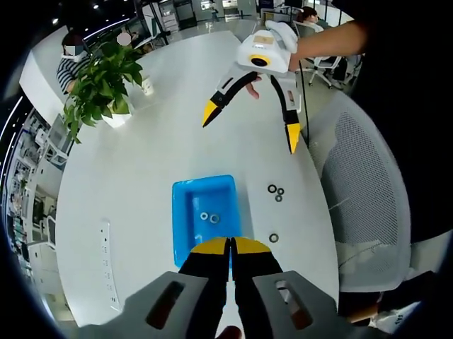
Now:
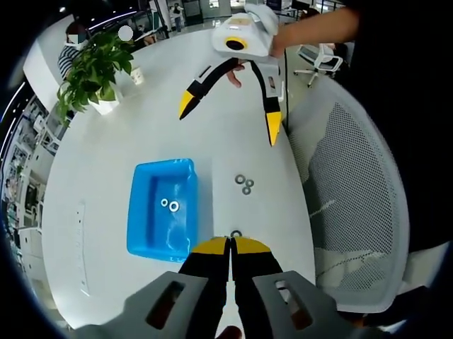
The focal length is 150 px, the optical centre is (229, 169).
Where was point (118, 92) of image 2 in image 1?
[130, 104]
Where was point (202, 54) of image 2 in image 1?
[210, 61]
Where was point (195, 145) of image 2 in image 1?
[226, 159]
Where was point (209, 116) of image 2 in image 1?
[234, 129]
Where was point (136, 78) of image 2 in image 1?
[146, 88]
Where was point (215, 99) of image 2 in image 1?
[235, 110]
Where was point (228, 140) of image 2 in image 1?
[256, 153]
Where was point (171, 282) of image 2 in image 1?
on the gripper
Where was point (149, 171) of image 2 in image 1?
[188, 188]
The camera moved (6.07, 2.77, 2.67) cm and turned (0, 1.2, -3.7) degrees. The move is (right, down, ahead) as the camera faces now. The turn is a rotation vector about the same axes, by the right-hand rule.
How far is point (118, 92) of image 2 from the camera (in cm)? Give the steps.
In image 1: (130, 104)
Lens distortion: too large to triangulate
Estimated depth ≈ 42.9 cm
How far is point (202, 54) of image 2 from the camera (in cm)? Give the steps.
In image 1: (210, 61)
Lens distortion: too large to triangulate
Estimated depth ≈ 57.6 cm
